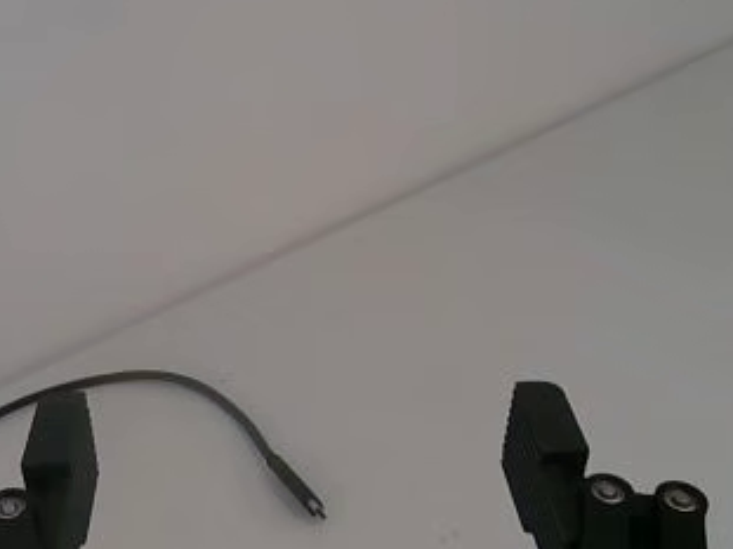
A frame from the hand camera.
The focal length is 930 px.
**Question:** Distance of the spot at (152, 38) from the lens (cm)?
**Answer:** 52.0 cm or so.

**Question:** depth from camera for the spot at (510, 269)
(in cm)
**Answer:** It's roughly 50.8 cm from the lens.

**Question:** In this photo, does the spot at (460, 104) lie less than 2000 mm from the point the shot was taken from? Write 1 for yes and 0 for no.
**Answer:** 1

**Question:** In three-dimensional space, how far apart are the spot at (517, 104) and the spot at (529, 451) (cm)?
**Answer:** Close to 57.8 cm.

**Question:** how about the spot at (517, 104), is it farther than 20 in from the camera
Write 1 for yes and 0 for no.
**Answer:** 1

